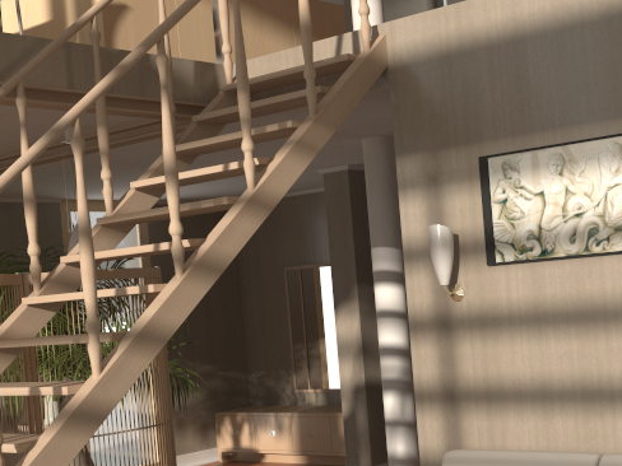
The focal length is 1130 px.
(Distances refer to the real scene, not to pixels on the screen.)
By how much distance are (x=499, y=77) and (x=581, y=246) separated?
85 centimetres

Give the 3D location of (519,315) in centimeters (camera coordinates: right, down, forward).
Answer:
(92, 36, 493)

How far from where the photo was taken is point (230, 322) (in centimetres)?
1071

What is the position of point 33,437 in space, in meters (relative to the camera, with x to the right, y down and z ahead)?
(-0.97, 0.72, 4.01)

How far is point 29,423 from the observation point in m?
5.20

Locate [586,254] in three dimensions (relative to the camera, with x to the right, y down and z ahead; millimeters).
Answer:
(1158, 87, 4686)

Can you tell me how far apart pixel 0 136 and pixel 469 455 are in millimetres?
3432

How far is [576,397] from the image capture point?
4.73 meters

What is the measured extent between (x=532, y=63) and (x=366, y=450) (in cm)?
433

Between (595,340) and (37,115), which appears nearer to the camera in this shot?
(595,340)

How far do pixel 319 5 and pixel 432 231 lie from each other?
12.1ft

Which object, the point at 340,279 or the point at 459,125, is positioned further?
the point at 340,279

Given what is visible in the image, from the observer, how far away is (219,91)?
6.07 metres

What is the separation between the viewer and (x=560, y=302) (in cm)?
479

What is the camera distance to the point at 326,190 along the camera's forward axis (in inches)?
342

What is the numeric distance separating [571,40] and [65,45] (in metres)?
2.31

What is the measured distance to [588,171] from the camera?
468cm

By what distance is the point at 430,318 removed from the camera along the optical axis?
5252mm

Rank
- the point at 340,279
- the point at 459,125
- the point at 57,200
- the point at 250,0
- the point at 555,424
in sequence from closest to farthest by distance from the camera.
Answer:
the point at 555,424 < the point at 459,125 < the point at 250,0 < the point at 340,279 < the point at 57,200

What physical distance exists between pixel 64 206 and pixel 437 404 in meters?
5.10

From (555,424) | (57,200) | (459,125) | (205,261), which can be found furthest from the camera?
(57,200)

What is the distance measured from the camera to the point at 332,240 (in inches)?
341

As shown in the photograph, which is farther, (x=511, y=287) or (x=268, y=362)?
(x=268, y=362)
